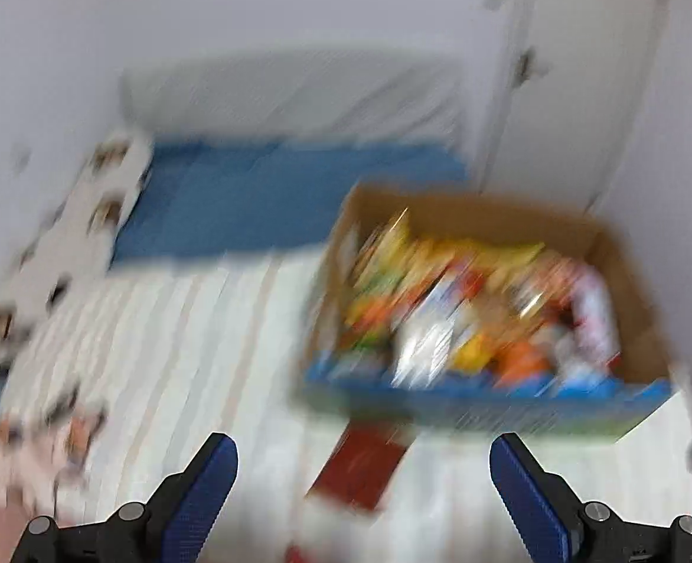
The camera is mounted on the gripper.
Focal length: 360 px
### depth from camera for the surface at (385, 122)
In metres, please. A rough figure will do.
1.5

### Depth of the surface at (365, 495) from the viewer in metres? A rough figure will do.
0.3

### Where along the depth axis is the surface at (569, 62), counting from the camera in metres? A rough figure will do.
1.3

